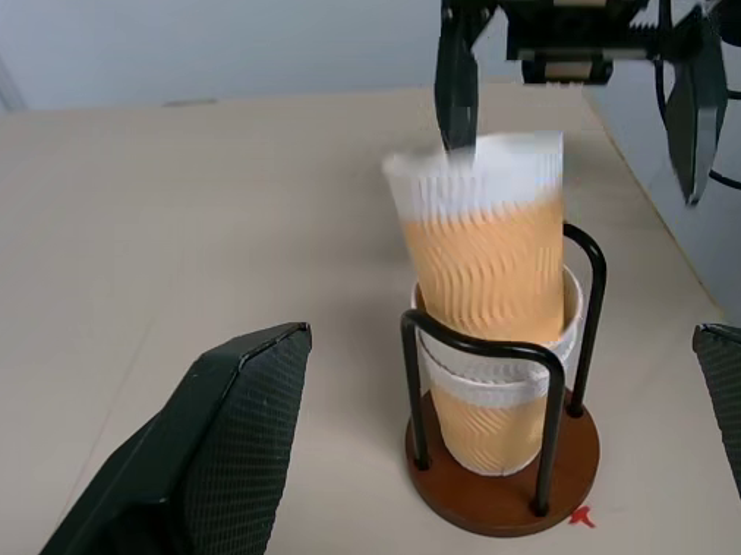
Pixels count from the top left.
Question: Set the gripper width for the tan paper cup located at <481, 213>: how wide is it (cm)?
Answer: 6.2 centimeters

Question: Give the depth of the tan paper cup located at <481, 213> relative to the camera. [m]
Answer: 0.207 meters

